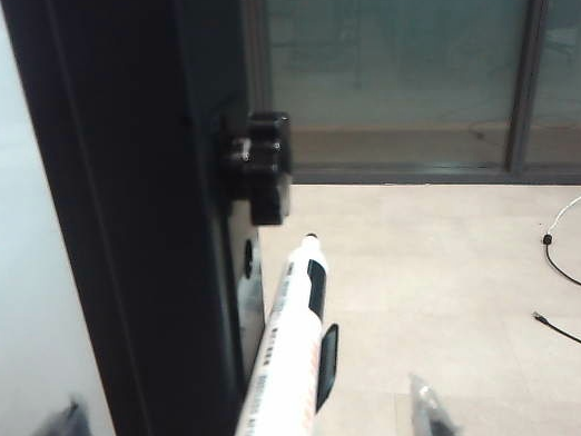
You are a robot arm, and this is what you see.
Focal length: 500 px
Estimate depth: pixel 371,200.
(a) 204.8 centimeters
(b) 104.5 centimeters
a
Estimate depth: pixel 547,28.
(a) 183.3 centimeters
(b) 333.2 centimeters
a
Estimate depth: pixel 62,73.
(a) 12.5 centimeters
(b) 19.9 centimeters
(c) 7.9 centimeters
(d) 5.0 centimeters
c
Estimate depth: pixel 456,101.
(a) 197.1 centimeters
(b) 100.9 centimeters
a
